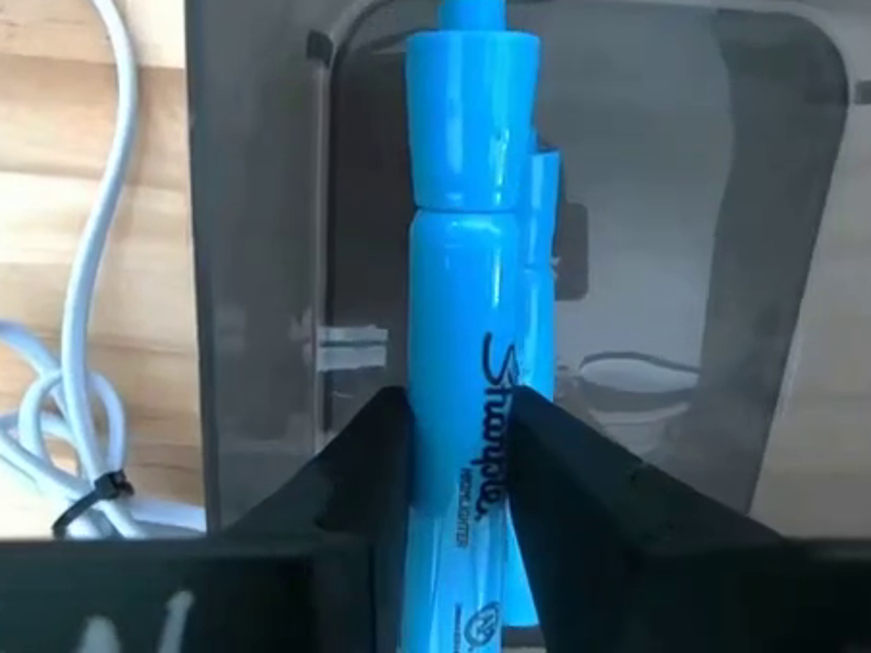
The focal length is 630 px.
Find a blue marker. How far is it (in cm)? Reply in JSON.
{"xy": [473, 62], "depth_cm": 8.1}
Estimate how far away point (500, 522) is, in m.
0.096
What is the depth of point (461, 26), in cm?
8.4
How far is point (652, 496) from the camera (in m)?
0.067
